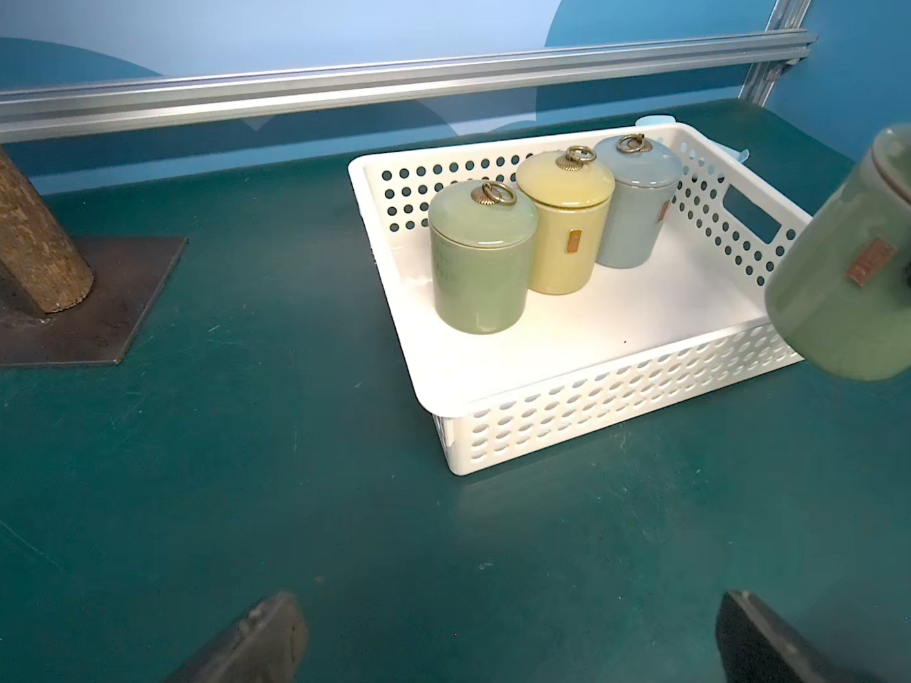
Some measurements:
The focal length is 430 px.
[request] What's the left-right separation from the fingertips to the white perforated basket @ x=572, y=404? Roughly is fine.
[reply] Right by 0.04m.
[request] what in-plane offset gets the end effector aligned with the green tea canister @ x=873, y=255 in the wrist cam view
Roughly is fine.
[reply] Right by 0.15m; up by 0.04m.
[request] How much more must the gripper move forward for its fingers to be level with the white perforated basket @ x=572, y=404? Roughly is fine.
[reply] 0.16m.
